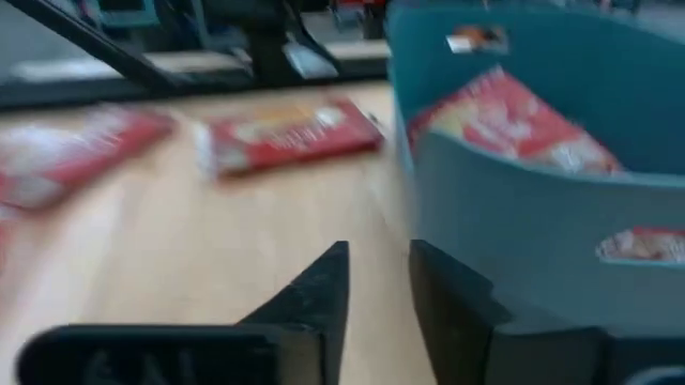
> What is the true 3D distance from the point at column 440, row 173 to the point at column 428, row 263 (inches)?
2.3 inches
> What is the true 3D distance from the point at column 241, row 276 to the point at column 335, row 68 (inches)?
12.9 inches
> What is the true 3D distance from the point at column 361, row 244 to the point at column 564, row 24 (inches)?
9.2 inches
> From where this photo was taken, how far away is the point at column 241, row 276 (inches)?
8.5 inches
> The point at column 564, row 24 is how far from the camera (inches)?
10.5 inches
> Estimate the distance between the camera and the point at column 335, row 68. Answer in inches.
18.0 inches
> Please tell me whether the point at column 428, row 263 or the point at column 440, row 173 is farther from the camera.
the point at column 440, row 173
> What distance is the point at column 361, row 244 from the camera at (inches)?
9.4 inches
